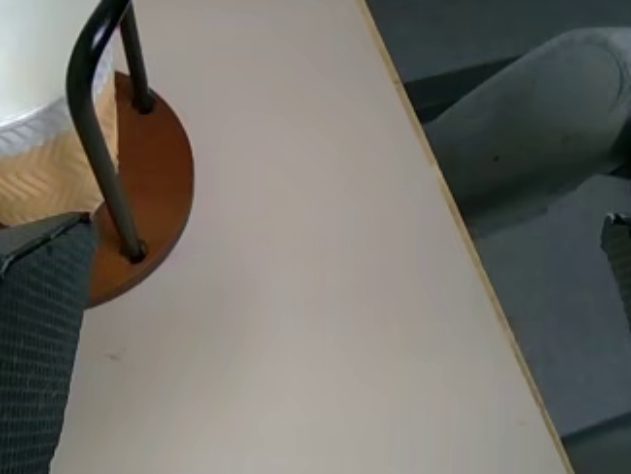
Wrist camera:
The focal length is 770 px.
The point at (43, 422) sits 0.09 meters from the camera.
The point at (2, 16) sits 0.23 meters from the camera.
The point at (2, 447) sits 0.07 meters from the camera.
